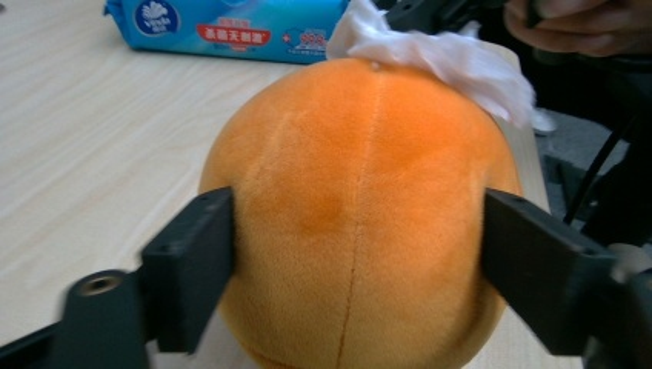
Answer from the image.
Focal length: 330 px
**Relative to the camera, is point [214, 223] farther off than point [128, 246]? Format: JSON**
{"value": false}

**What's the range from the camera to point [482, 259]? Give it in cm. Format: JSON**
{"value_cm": 9}

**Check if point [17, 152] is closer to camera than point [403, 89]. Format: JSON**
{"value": false}

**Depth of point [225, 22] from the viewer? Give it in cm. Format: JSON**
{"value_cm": 28}

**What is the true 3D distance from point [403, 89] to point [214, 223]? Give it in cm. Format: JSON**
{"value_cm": 6}

